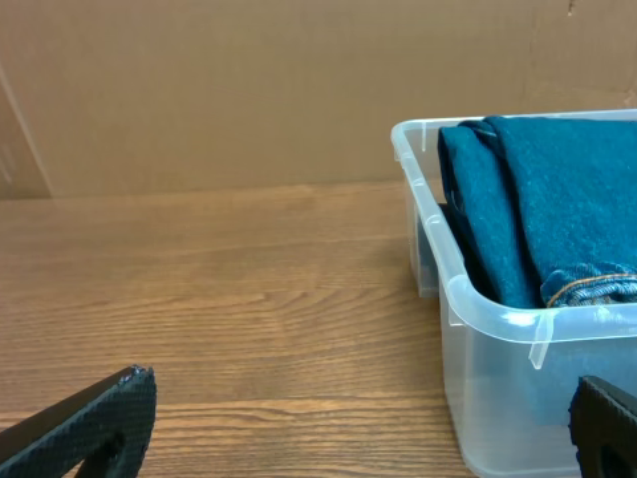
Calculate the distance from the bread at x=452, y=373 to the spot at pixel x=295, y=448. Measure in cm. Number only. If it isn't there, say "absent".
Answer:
absent
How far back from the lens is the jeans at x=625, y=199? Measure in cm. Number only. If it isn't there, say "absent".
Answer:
24.1
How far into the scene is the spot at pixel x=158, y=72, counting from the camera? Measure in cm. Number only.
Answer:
55.9
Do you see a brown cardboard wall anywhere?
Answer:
Yes
